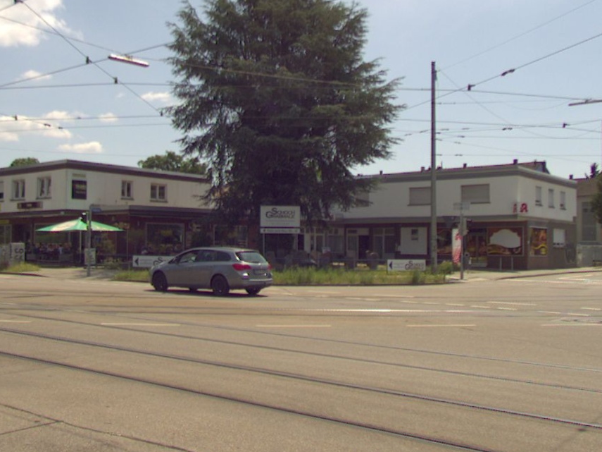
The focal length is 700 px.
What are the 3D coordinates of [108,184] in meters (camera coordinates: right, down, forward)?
(-13.65, -2.86, 48.50)

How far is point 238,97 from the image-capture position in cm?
3944

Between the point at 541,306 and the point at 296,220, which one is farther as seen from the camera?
the point at 296,220

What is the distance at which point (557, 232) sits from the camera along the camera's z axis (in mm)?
57878

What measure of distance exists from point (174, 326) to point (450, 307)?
7.32m

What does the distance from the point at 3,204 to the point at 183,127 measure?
52.6ft

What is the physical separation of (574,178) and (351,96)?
93.9ft

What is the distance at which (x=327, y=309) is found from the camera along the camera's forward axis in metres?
15.5

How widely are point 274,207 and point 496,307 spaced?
86.3 feet

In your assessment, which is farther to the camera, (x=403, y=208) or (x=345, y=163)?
(x=403, y=208)

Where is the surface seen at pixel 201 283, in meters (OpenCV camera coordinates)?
(-3.14, 1.73, 21.85)

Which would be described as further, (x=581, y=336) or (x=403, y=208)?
(x=403, y=208)

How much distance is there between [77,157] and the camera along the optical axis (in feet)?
152

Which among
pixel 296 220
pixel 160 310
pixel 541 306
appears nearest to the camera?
pixel 160 310

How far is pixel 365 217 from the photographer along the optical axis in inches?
2333

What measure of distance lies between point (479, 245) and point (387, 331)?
4442cm

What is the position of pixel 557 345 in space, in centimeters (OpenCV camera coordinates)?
(361, 165, 1046)

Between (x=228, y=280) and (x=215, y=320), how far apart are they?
8.40 meters

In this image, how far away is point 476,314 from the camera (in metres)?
15.0

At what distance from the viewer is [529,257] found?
170 feet

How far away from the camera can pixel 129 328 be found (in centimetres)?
1115

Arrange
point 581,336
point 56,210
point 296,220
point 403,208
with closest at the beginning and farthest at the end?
point 581,336 < point 296,220 < point 56,210 < point 403,208

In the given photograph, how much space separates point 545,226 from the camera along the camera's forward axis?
181 feet
